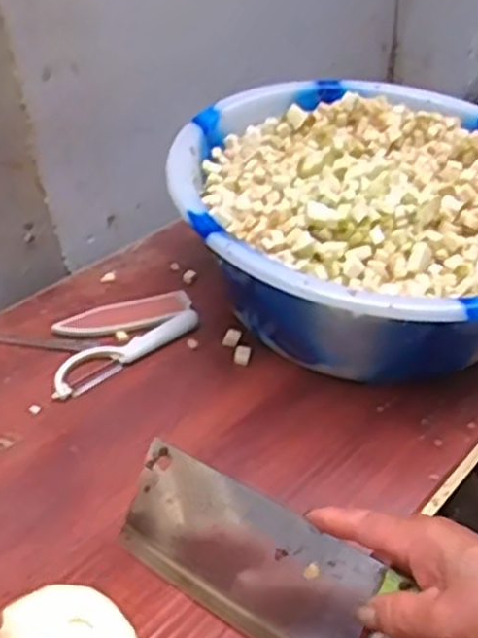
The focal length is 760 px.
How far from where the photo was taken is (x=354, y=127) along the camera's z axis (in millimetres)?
730

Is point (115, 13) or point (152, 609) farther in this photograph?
point (115, 13)

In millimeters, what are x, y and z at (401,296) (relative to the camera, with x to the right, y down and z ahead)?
(118, -15, 540)

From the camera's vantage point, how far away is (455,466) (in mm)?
572

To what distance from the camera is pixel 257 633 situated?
0.45 m

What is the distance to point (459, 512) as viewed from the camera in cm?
85.0

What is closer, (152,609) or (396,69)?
(152,609)

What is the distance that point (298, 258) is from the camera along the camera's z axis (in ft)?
1.87

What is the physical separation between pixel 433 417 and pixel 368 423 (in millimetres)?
54

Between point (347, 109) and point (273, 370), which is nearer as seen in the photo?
point (273, 370)

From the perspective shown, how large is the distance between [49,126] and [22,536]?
1.201 ft

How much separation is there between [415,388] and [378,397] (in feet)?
0.11

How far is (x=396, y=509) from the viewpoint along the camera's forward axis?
547 millimetres

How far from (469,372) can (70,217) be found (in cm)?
40.2

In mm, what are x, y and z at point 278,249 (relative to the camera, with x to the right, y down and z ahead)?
(31, -51, 577)

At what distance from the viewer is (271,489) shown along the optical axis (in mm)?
557

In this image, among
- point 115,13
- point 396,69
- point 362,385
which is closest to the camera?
point 362,385

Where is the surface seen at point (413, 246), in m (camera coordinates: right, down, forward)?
(0.137, -0.055, 0.589)

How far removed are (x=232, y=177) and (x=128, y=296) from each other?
15.0cm

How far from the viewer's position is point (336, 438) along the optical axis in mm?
593

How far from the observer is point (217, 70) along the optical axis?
85.0 cm

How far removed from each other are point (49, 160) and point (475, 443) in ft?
1.47

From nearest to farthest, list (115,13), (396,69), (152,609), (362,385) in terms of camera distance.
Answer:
1. (152,609)
2. (362,385)
3. (115,13)
4. (396,69)
